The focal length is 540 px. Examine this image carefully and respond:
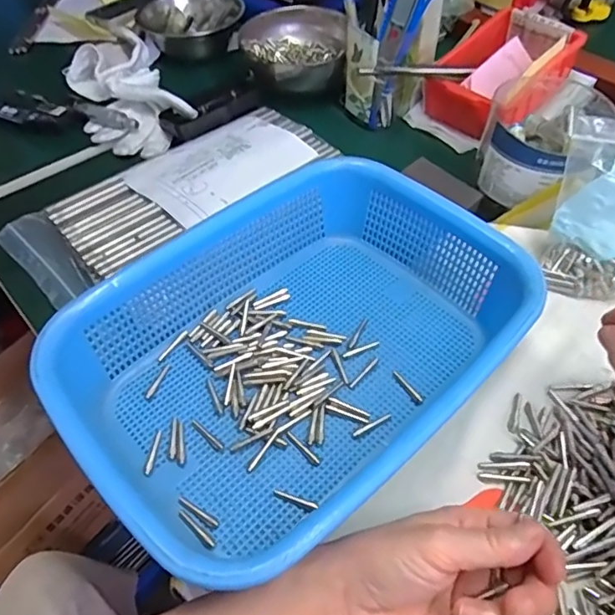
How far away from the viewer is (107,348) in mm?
362

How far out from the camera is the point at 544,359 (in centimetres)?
39.0

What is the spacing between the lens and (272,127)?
1.762 feet

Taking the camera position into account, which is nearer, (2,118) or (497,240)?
(497,240)

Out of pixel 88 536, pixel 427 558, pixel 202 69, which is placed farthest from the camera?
pixel 88 536

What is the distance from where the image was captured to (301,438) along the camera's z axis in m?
0.350

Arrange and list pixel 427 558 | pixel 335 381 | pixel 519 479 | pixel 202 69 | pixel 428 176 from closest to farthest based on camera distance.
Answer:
1. pixel 427 558
2. pixel 519 479
3. pixel 335 381
4. pixel 428 176
5. pixel 202 69

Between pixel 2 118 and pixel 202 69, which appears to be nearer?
pixel 2 118

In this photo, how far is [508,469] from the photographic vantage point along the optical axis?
0.336 m

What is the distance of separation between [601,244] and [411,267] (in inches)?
5.56

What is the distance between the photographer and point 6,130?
0.581m

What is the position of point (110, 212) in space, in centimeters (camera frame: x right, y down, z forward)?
(-17.0, -8.2, 46.8)

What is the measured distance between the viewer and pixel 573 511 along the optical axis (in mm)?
313

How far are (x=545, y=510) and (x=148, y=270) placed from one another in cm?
28.8

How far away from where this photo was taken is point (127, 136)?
55.7 centimetres

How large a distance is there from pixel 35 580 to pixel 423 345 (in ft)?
1.651

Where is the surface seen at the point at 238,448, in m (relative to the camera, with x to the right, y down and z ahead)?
(-0.044, 0.090, 0.346)

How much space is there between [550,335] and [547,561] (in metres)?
0.196

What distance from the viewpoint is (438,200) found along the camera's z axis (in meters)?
0.396

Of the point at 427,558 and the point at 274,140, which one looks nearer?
the point at 427,558

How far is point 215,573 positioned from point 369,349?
0.198 meters

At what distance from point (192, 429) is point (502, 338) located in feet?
0.663

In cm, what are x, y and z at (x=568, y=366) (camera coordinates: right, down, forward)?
(18.6, 4.2, 38.6)
